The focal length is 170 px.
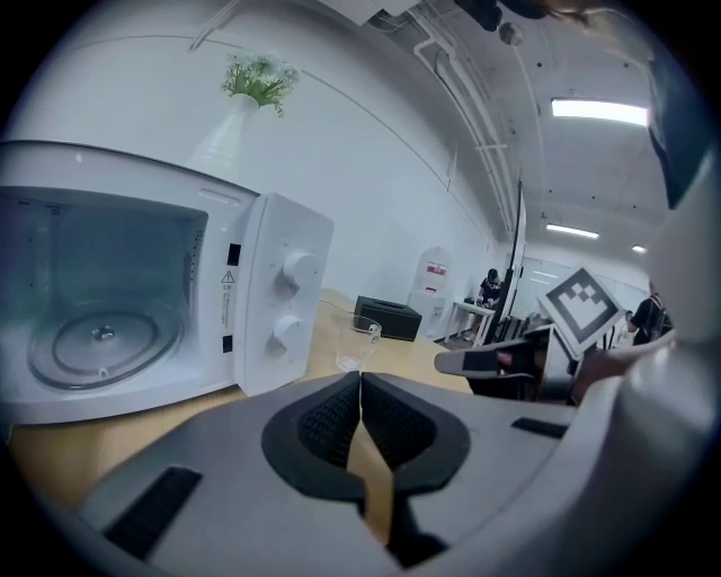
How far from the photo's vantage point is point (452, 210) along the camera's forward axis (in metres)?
2.01

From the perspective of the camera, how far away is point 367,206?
3.956 ft

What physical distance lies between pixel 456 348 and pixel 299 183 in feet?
10.41

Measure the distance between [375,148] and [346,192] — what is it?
0.50 metres

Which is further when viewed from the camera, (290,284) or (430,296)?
(430,296)

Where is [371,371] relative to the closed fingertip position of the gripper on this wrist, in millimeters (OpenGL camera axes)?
(17, -120, -226)

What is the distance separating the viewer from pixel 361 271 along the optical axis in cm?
131.1

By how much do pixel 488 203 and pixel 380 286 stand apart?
344.6cm

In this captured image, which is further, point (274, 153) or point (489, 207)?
point (489, 207)

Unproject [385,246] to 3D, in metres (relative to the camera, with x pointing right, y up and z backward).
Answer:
(0.225, 0.363, -1.415)

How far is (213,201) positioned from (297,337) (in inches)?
6.72

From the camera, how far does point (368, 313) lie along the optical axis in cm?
51.4

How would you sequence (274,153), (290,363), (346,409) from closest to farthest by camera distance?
(346,409), (290,363), (274,153)

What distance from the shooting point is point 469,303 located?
3130mm

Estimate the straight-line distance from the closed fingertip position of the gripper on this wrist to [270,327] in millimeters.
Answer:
128

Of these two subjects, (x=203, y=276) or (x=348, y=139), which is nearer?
(x=203, y=276)

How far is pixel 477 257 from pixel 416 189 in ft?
7.89

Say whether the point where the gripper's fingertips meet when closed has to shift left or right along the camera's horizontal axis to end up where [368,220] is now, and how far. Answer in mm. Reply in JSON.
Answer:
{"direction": "right", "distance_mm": 64}

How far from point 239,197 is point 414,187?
1729 mm

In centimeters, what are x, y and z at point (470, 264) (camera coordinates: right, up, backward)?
(206.9, 45.8, -283.6)

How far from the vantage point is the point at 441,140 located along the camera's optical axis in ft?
5.17

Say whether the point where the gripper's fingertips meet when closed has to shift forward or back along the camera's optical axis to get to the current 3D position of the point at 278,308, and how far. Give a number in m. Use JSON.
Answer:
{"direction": "forward", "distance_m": 0.071}

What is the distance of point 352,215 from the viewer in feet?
3.75

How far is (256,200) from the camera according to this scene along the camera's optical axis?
0.15m

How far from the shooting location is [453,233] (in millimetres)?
2149

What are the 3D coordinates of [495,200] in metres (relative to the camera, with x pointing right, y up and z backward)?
(2.863, 1.877, -2.790)

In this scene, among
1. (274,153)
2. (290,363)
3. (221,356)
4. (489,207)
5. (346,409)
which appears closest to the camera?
(346,409)
